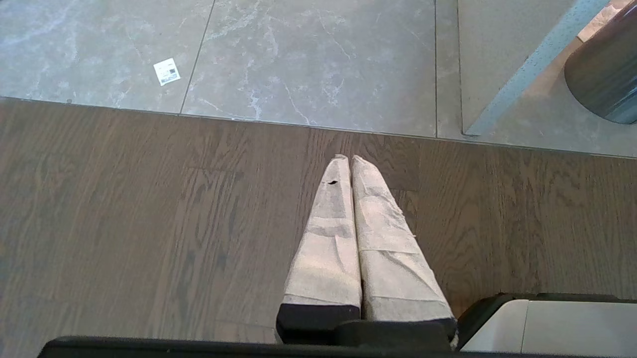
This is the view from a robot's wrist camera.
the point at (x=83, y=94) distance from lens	0.819m
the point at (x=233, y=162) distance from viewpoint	0.752m
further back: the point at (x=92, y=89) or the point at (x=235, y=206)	the point at (x=92, y=89)
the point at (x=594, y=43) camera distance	0.733m
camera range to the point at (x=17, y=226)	0.707m
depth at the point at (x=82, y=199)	0.727m
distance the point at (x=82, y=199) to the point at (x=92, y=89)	0.297m
